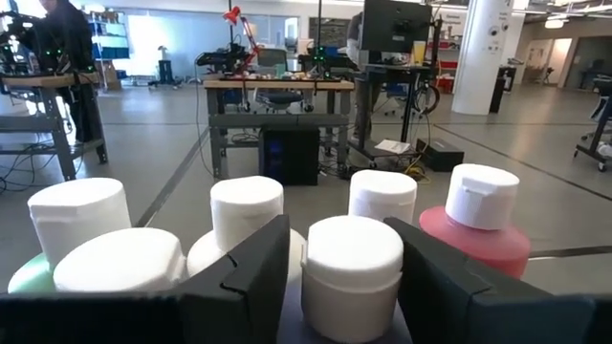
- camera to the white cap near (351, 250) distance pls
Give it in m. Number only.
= 0.08
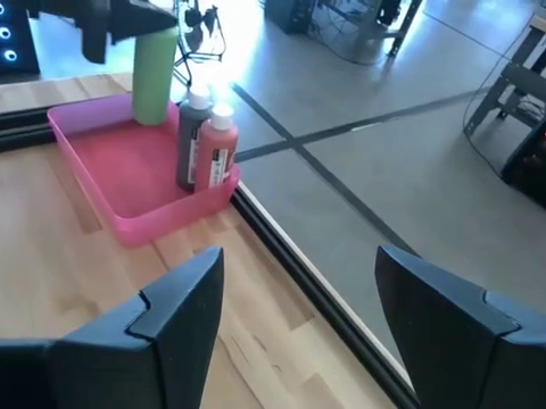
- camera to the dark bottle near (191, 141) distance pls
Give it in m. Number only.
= 0.50
